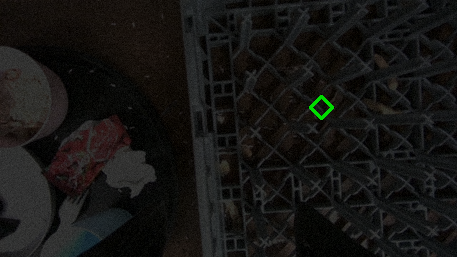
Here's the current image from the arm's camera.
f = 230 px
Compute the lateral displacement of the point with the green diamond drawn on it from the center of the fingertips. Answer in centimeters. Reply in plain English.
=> To be in line with the point with the green diamond drawn on it, the fingertips should slide 12.3 centimeters right.
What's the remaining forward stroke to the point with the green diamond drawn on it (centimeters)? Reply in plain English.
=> Depth-wise, along the approach, the point with the green diamond drawn on it lies in front of the fingers by 21.5 centimeters.
